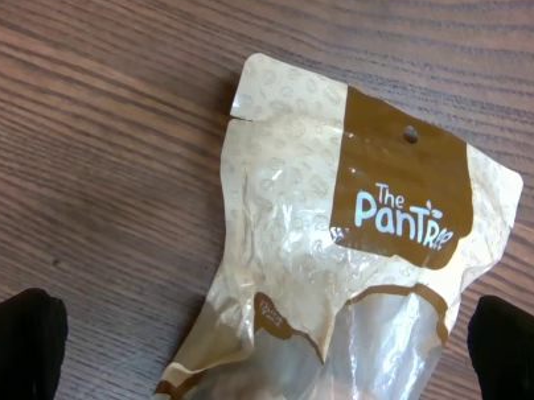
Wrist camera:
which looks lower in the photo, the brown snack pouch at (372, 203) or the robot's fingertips The robot's fingertips.
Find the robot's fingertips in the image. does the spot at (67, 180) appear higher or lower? Higher.
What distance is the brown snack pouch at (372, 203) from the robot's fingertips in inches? Approx. 3.1 inches.
